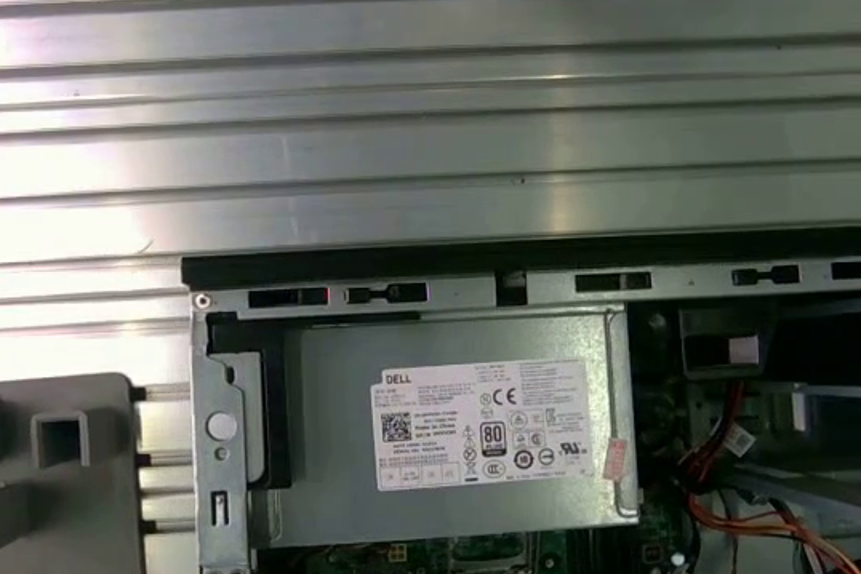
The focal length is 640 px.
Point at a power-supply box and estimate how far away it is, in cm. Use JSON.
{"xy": [477, 426], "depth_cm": 22.3}
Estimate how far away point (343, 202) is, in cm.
38.4
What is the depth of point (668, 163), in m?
0.390
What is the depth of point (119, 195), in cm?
38.1
